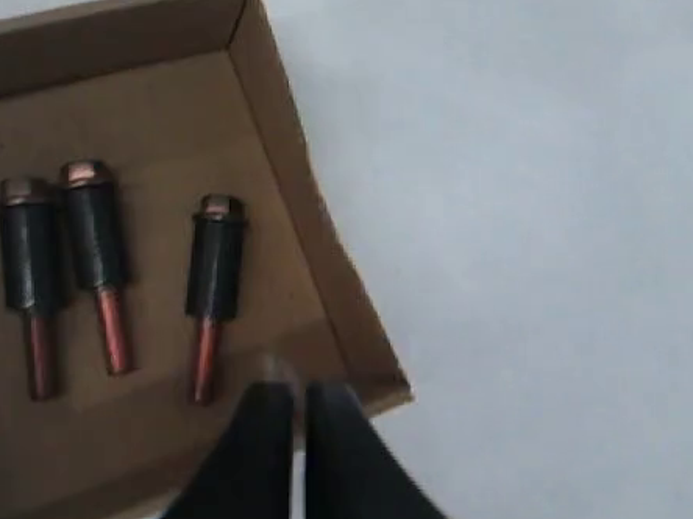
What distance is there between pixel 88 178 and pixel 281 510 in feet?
0.603

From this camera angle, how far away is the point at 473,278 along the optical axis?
1.016ft

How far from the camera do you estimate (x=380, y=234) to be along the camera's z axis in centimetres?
29.8

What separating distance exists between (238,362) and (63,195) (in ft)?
0.270

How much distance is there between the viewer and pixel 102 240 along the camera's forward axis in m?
0.245

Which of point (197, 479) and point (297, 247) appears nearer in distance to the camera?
point (197, 479)

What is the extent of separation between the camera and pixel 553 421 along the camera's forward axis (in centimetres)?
31.3

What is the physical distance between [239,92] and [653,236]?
0.614 ft

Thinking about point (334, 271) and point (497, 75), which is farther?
point (497, 75)

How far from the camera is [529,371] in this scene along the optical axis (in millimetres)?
313

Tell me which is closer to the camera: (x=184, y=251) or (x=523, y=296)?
(x=184, y=251)

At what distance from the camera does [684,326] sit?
13.39 inches

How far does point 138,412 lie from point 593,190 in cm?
20.7

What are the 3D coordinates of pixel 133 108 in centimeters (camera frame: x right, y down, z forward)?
(-7.5, -5.4, 26.8)

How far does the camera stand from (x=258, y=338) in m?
0.274

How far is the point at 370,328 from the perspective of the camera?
0.809ft

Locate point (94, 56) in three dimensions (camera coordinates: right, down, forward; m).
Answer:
(-0.082, -0.066, 0.244)

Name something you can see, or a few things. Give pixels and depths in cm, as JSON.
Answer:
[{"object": "cardboard box", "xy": [317, 253], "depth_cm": 27.0}]
